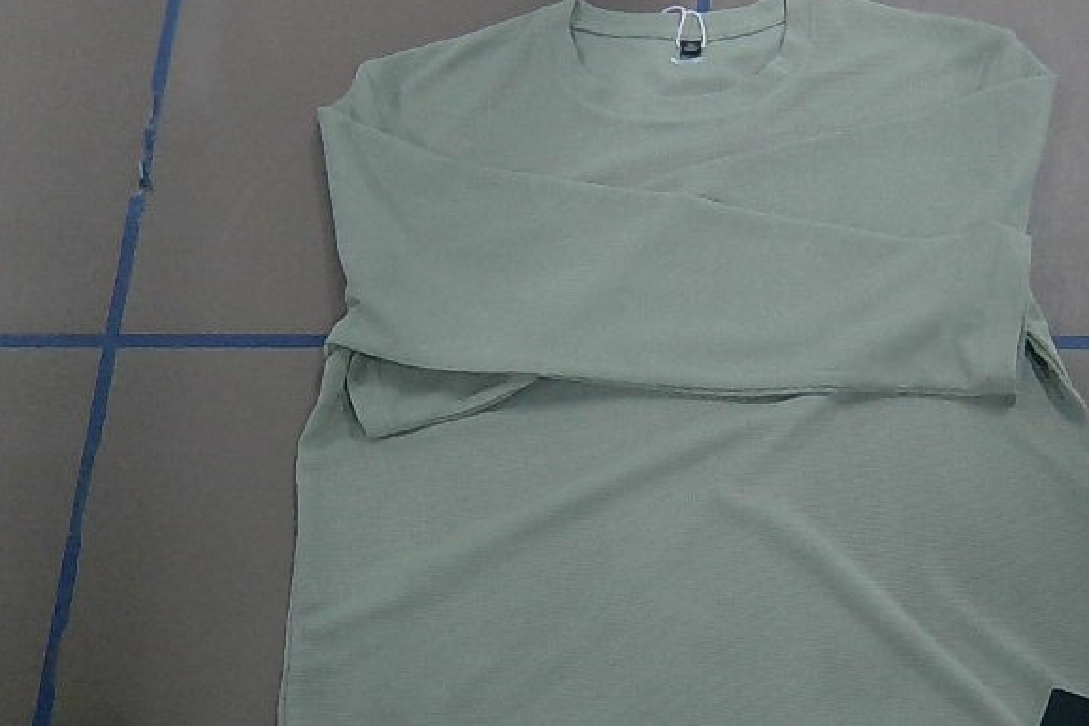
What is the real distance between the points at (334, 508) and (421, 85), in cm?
33.4
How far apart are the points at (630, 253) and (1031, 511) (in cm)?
32.1
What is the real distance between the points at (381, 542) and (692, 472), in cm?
20.5
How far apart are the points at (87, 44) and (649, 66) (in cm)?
41.8
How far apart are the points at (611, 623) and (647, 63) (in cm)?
42.8
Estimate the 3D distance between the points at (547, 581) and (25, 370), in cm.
39.1
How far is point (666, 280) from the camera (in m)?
0.903
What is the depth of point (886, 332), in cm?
88.0
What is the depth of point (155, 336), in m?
0.896
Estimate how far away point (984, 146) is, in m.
0.945
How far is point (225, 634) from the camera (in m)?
0.823
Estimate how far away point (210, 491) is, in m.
0.857
